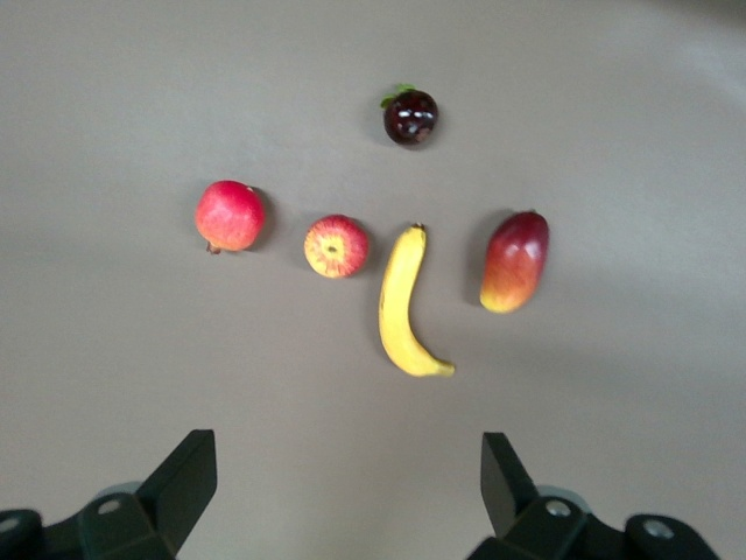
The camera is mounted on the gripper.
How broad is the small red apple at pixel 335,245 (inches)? 2.8 inches
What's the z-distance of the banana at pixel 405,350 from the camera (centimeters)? 54.6 centimeters
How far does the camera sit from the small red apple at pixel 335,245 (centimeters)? 50.0 centimeters
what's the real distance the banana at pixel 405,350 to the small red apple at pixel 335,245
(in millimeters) 153 millimeters
